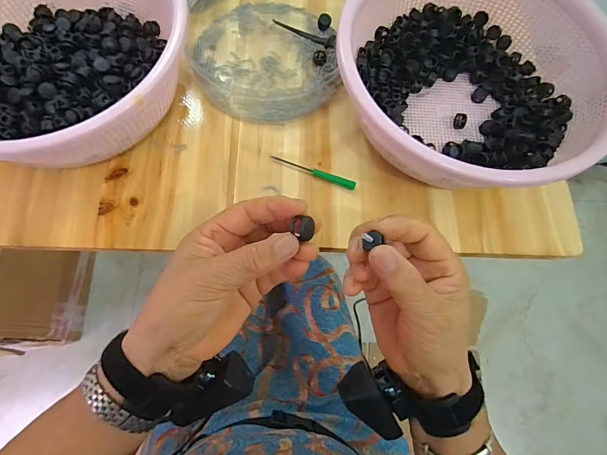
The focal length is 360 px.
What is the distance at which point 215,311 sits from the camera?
23.0 cm

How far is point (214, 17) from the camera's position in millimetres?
470

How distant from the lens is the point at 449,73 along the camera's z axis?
1.456 ft

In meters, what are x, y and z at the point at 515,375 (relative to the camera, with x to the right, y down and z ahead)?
(0.668, 0.465, 1.122)

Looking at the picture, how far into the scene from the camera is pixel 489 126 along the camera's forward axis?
416 millimetres

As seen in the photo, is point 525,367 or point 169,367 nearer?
point 169,367

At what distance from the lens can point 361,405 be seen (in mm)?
277

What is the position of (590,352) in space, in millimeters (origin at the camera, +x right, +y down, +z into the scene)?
(924, 402, 1146)

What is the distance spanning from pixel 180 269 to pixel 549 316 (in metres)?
1.31

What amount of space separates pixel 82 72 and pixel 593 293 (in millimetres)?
1511

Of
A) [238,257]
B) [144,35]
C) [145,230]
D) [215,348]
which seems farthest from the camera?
[144,35]

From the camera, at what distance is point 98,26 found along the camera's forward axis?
0.41 metres

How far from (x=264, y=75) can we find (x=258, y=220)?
10.43 inches

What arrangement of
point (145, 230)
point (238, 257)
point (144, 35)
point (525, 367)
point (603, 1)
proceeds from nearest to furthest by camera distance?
point (238, 257) < point (145, 230) < point (144, 35) < point (525, 367) < point (603, 1)

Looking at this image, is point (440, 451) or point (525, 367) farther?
point (525, 367)

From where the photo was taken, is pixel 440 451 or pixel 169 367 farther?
pixel 440 451

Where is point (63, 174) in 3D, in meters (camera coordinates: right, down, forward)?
(-0.264, -0.059, 0.392)

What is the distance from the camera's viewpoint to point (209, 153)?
1.335 feet

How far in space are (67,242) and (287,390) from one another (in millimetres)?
358

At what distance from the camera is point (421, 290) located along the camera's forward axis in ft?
0.72

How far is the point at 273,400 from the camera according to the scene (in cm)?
50.3

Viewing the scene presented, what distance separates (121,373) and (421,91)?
1.409 feet

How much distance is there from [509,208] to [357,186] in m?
0.17
